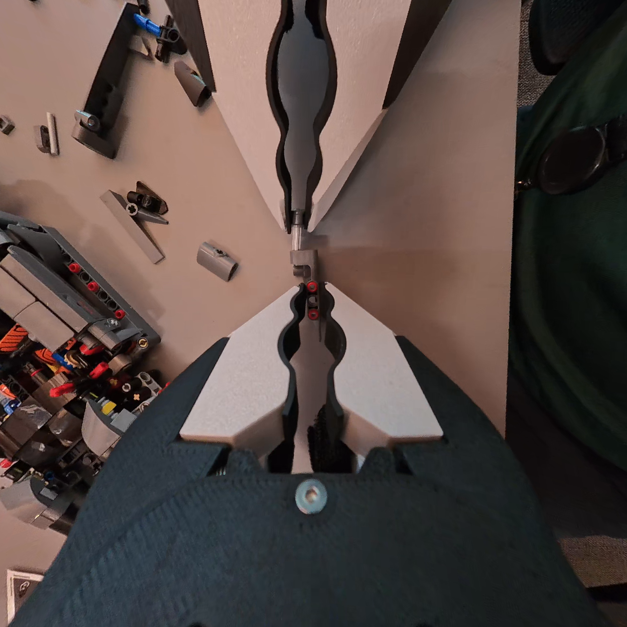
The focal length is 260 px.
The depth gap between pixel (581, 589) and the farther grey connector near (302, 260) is 104 mm.
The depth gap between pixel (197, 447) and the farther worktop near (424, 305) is 106 mm.
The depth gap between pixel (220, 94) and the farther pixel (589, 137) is 35 mm.
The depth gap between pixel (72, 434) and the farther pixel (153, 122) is 22 mm.
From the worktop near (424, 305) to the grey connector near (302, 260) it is 83 mm.
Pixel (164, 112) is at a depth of 163 mm.
